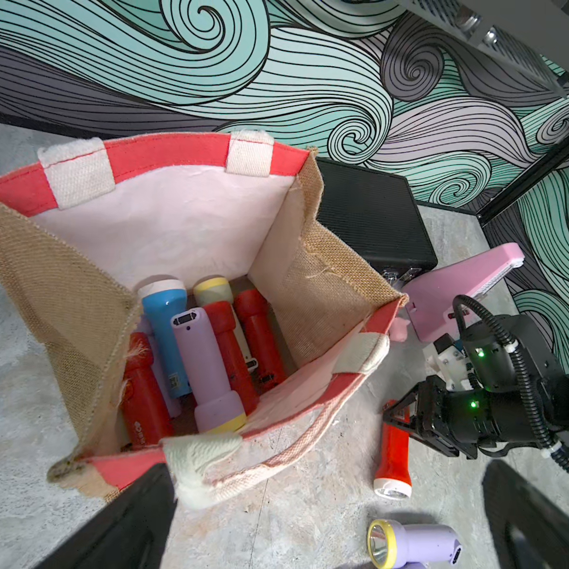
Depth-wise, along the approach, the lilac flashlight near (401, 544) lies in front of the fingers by 14.7 centimetres.
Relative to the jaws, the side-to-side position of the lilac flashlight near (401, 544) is 8.8 centimetres to the right.
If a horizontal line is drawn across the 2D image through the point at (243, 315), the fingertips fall below it.
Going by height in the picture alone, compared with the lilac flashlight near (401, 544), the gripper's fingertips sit higher.
